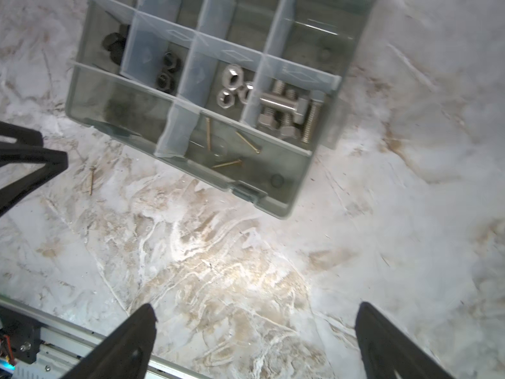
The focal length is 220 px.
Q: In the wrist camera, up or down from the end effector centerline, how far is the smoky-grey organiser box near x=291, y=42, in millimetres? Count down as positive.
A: -119
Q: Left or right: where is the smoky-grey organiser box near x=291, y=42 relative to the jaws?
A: right
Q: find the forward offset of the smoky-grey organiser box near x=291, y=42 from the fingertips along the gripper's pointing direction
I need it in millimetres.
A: 229
